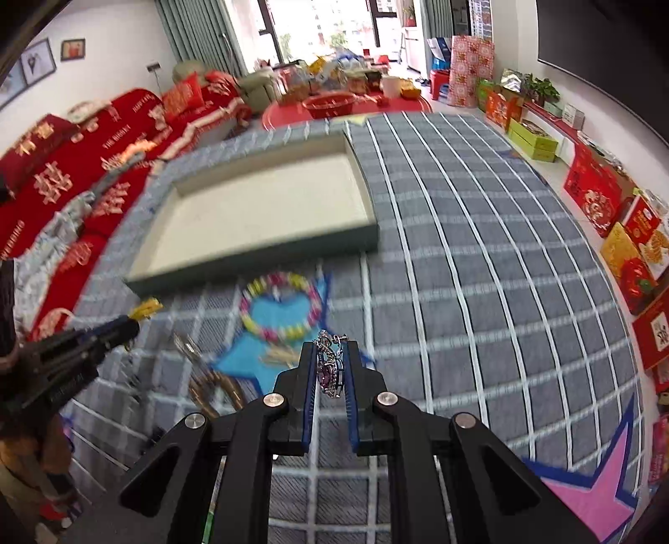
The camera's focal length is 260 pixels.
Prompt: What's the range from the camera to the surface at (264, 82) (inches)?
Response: 70.4in.

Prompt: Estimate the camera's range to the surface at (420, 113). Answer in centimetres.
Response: 41.0cm.

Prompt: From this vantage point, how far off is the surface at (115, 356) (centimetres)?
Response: 21.6cm.

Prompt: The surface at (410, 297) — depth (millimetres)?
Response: 198mm.

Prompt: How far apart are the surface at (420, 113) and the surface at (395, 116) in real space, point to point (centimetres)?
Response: 5.7cm.

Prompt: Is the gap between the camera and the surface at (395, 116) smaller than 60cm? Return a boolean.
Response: True

